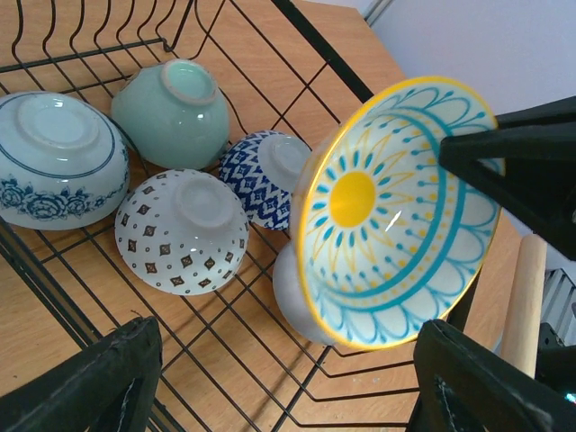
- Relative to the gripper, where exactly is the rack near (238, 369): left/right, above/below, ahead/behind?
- 4.4 cm left, 18.8 cm down, 14.8 cm forward
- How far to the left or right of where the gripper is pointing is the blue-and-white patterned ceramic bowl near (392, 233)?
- 5.9 cm right
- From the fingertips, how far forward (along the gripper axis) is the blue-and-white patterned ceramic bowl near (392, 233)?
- 10.6 cm
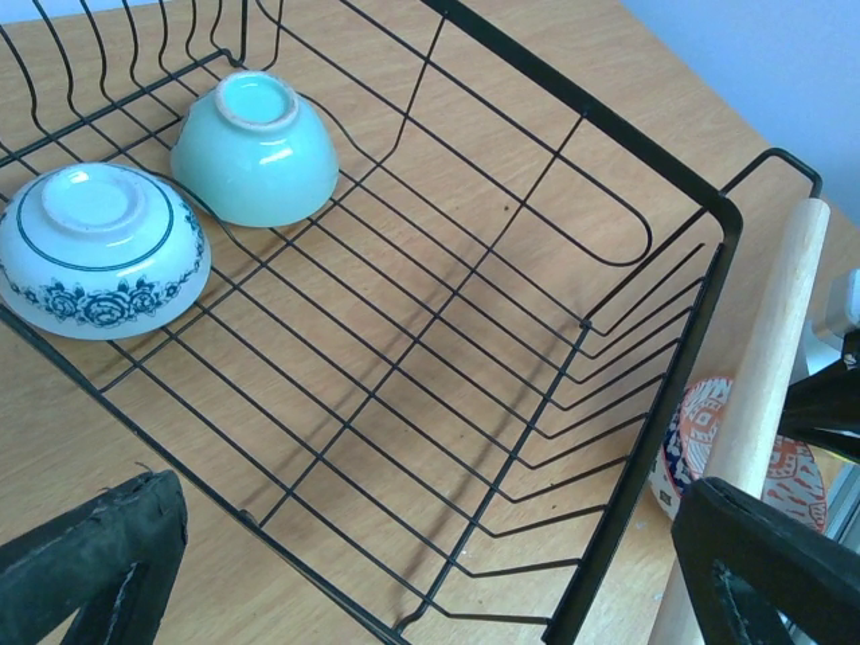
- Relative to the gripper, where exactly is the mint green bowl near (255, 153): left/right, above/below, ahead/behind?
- 11.7 cm left, 1.9 cm up, 28.4 cm forward
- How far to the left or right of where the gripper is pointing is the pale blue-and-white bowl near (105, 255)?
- 17.8 cm left
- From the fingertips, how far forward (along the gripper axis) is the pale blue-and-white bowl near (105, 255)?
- 19.6 cm
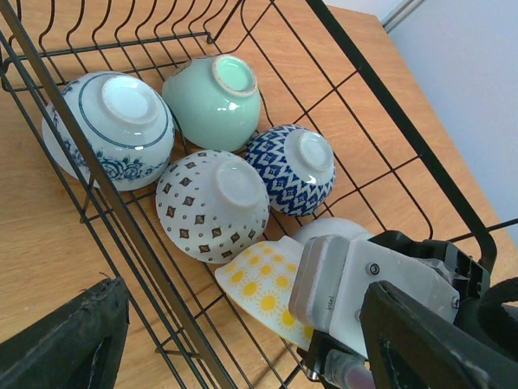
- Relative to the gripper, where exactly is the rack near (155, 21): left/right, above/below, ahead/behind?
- 12.1 cm left, 6.5 cm up, 41.2 cm forward
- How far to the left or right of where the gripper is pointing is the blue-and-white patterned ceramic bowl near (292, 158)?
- 4.9 cm right
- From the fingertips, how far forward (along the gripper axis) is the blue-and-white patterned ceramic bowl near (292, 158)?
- 26.7 cm
